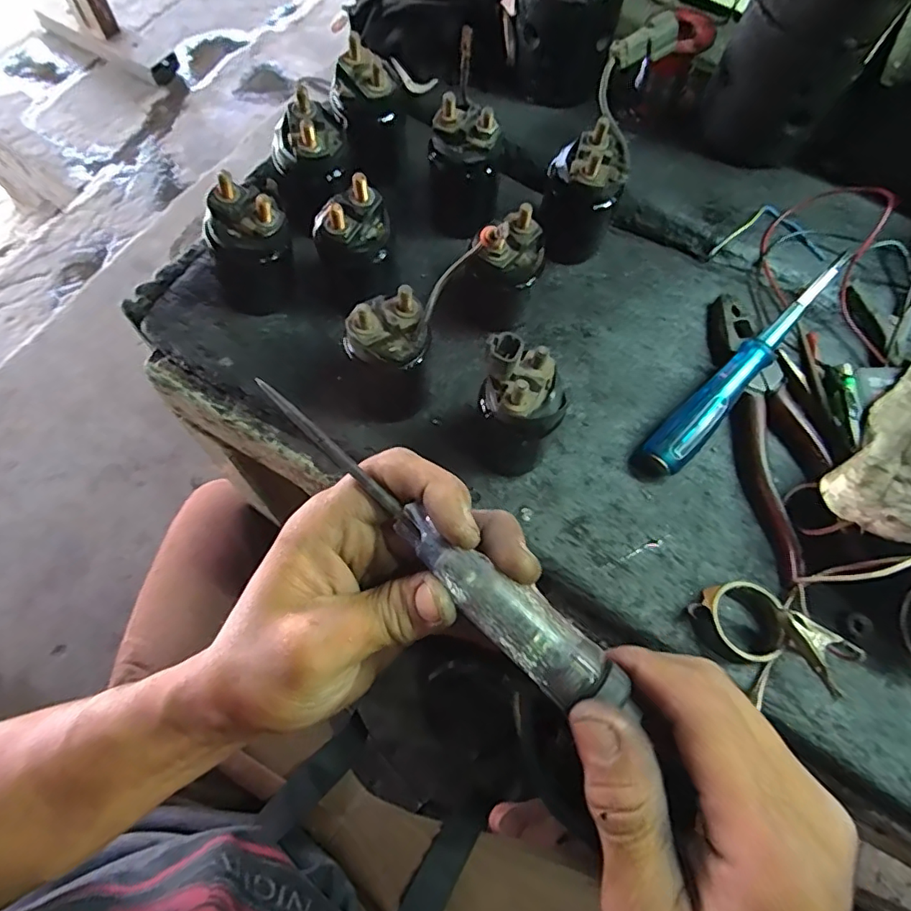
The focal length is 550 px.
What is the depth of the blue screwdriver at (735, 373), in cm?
35.7
